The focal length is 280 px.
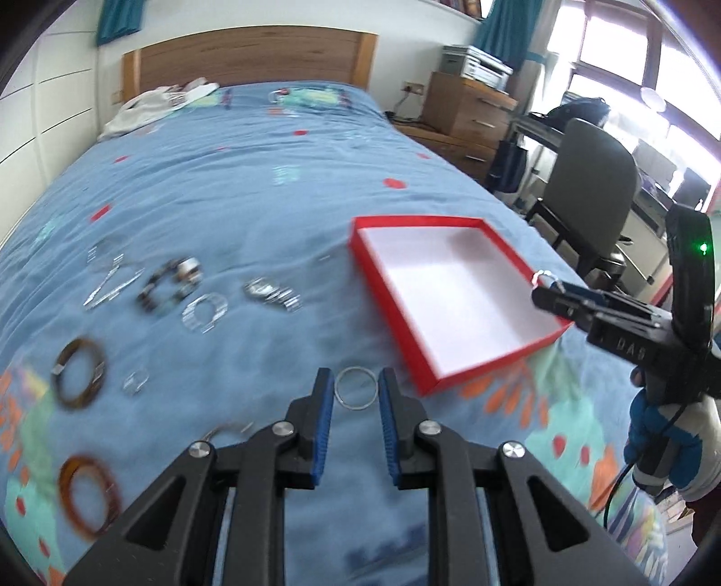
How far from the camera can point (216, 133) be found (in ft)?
2.04

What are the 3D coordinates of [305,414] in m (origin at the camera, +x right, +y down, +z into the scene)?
(-0.017, 0.036, 0.084)

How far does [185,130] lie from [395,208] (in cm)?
78.7

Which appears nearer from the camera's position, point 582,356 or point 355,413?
point 355,413

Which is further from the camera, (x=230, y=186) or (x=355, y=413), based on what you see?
(x=230, y=186)

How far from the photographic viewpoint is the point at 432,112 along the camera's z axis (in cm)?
151.1

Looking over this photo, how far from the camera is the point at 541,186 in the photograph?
4.739ft

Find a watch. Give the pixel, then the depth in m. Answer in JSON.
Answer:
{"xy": [273, 294], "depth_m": 0.255}

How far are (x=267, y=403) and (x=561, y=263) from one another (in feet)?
1.77

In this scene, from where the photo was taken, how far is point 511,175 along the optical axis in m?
1.42

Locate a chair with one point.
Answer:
(590,189)

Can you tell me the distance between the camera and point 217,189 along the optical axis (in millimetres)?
375

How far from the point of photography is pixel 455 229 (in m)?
0.36

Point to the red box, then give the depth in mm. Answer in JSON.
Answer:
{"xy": [422, 374], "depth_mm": 207}

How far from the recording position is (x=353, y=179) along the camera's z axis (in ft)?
1.55

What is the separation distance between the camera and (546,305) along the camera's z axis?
0.17 meters

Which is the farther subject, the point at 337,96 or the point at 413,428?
the point at 337,96

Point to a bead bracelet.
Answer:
(169, 286)

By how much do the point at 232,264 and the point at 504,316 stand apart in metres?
0.31

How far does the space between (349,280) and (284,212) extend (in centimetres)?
15.5

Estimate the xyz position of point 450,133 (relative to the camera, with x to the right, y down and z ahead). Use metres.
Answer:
(0.582, -1.060, 1.417)

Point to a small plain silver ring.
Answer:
(355, 393)
